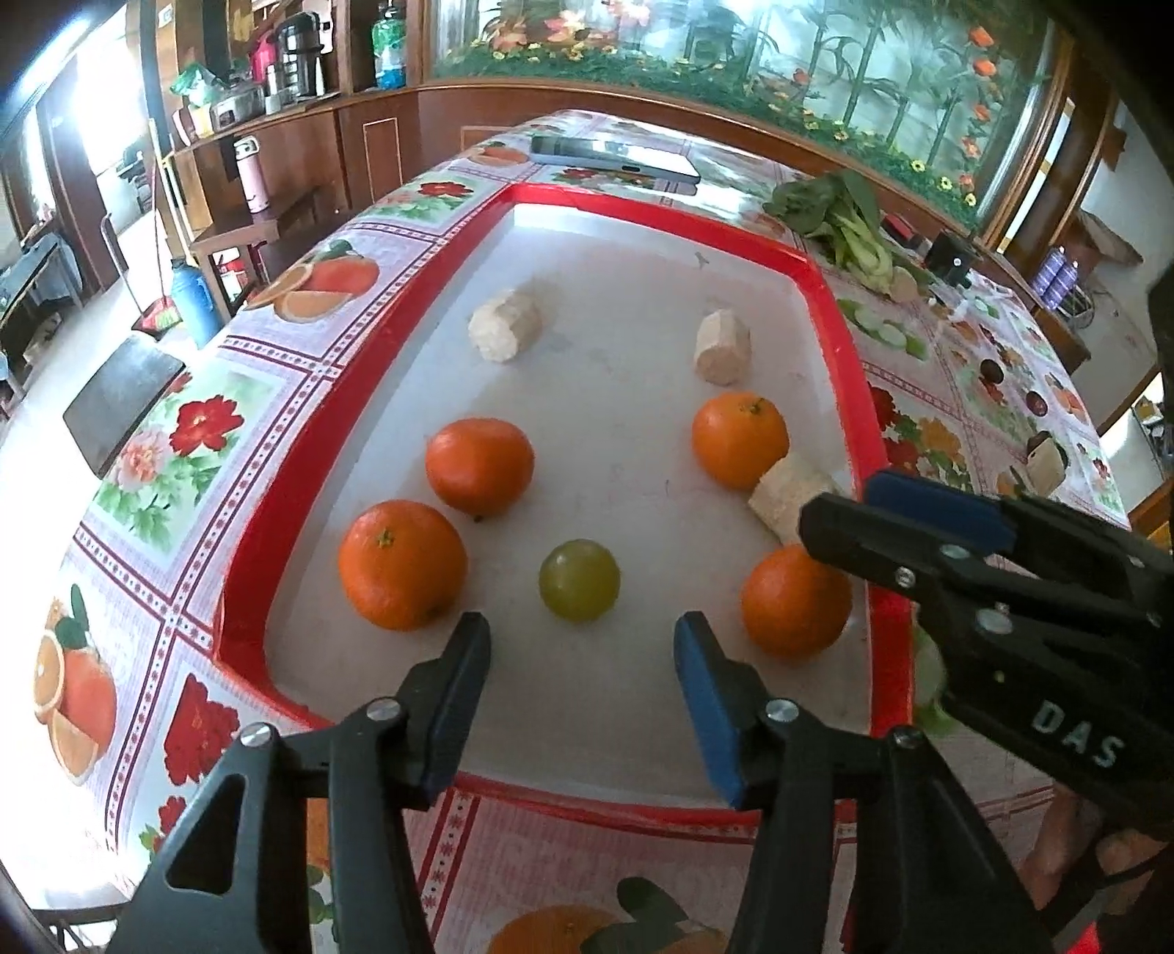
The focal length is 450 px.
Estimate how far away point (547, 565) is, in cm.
12.2
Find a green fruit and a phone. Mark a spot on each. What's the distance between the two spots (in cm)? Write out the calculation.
Green fruit: at (580, 580), depth ≈ 11.8 cm
Phone: at (613, 158), depth ≈ 33.3 cm
Difference across the image ≈ 35.0 cm
Depth difference = 33.3 - 11.8 = 21.5 cm
Straight-line distance = √(difference across the image² + depth difference²) = √(35.0² + 21.5²) = 41.1 cm
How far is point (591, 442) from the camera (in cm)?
16.8
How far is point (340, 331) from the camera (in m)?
0.183
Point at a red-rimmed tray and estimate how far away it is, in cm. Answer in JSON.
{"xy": [822, 298], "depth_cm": 21.6}
